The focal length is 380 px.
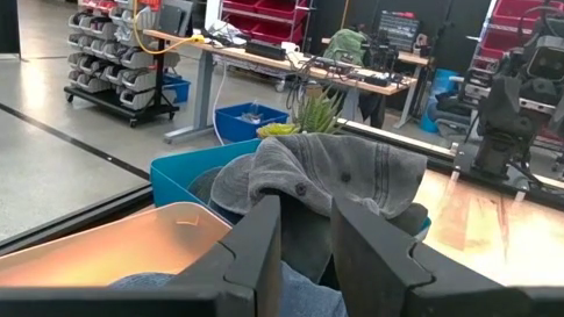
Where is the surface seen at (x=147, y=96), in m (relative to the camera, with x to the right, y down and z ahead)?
(-1.181, -0.540, 3.244)

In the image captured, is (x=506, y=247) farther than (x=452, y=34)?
No

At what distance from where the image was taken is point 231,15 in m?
4.997

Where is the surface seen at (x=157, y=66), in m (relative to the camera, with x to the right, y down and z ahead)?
(-1.073, -0.791, 3.190)

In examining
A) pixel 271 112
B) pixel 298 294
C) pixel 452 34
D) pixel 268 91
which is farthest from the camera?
pixel 268 91

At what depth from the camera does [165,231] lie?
34.6cm

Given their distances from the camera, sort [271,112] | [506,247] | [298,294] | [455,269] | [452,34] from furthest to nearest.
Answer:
1. [452,34]
2. [271,112]
3. [506,247]
4. [298,294]
5. [455,269]

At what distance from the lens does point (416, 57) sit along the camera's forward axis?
3.719m

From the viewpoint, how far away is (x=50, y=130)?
2.854 meters

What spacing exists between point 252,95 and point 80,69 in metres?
1.808

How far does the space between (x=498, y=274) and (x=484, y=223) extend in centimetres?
13.2

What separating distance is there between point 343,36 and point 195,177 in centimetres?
283.1

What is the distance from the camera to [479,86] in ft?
1.821

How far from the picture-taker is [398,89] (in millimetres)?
2066

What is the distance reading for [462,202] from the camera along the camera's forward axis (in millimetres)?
609

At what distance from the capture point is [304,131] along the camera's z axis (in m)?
0.555

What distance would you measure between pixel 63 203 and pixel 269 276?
89.96 inches

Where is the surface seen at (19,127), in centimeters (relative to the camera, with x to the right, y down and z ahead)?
(-202.9, -24.3, 282.3)

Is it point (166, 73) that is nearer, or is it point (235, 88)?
point (166, 73)

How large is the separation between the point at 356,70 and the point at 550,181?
5.718 feet

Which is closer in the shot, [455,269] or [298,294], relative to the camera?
[455,269]

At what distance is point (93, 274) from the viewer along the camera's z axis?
0.322m

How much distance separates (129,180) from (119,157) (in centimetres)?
35.7
